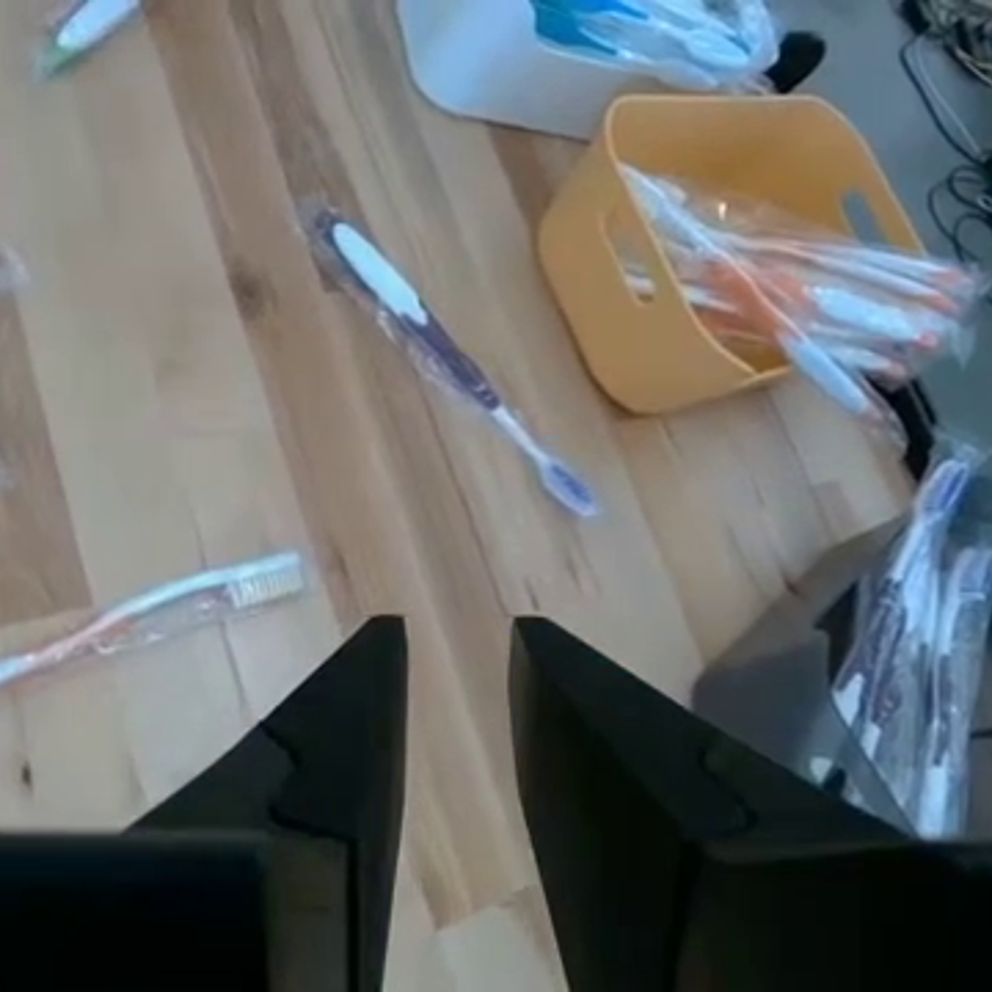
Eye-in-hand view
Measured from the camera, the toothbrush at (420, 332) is 41.0 centimetres away.
